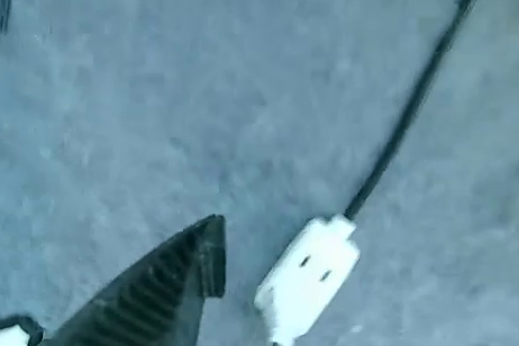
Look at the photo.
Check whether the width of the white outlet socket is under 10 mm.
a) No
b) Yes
a
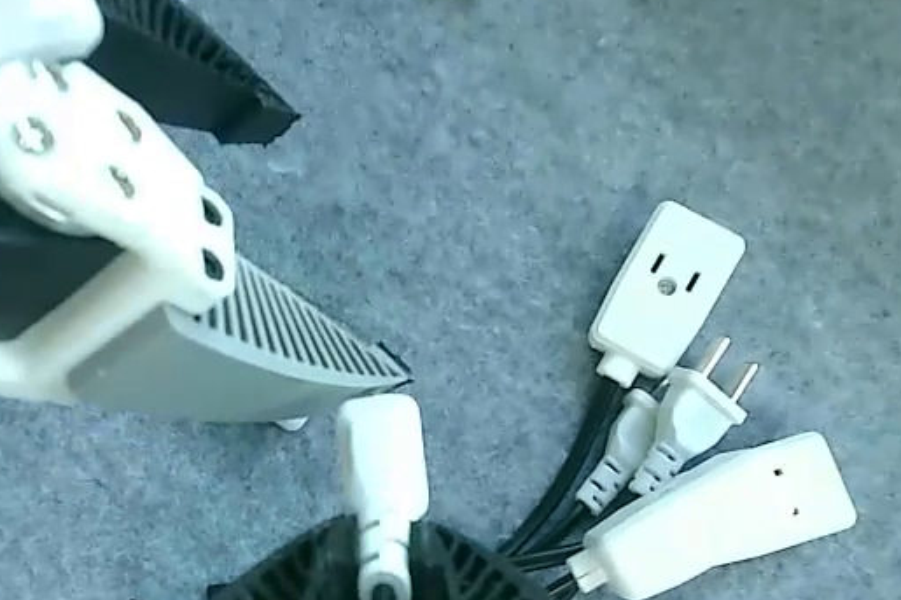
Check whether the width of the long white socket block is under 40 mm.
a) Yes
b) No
a
